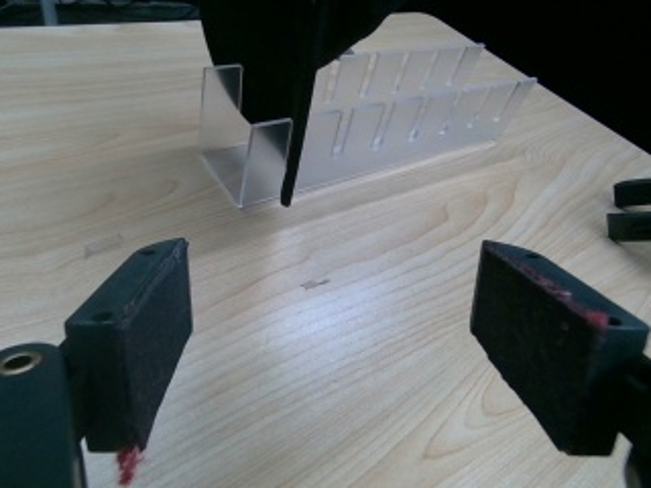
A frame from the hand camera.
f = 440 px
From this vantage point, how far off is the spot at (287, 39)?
24.7 cm

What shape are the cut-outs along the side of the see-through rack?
The cut-outs are long, narrow slots.

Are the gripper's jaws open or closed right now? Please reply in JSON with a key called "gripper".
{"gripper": "open"}

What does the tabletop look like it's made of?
The tabletop seems to be made of light wood or a wood-look laminate.

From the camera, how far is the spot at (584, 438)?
7.2 cm

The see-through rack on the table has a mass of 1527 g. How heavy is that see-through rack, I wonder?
The see-through rack has a mass of 1527 g.

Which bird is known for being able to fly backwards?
The hummingbird

